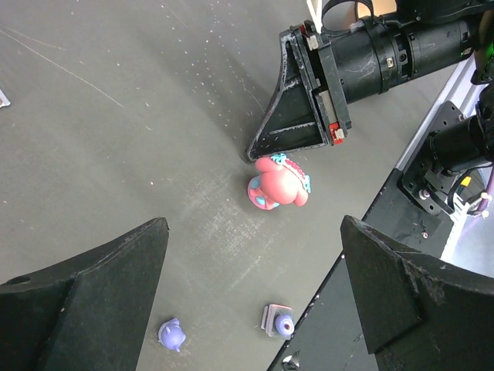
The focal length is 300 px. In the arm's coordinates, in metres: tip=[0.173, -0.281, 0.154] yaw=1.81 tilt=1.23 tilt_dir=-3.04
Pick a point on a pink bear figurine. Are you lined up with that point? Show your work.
Pink bear figurine: pixel (282, 183)
Spot straight below the gripper: (196, 254)
Offset right in the picture ≈ 0.062 m
Offset up in the picture ≈ 0.059 m
Picture right, in the arm's axes = (cos(yaw), sin(yaw)) = (cos(1.81), sin(1.81)) = (-0.237, 0.972)
Picture up, in the arm's axes = (-sin(yaw), cos(yaw)) = (-0.972, -0.237)
Move = offset right * picture right + offset up * picture up = 0.062 * (-0.237, 0.972) + 0.059 * (-0.972, -0.237) = (-0.072, 0.046) m
Target = tip + move = (0.173, -0.281) + (-0.072, 0.046) = (0.101, -0.235) m
Length of the move = sqrt((-0.072)^2 + 0.046^2) = 0.085 m
Lined up (within 0.02 m)? 0.085 >= 0.02, so no
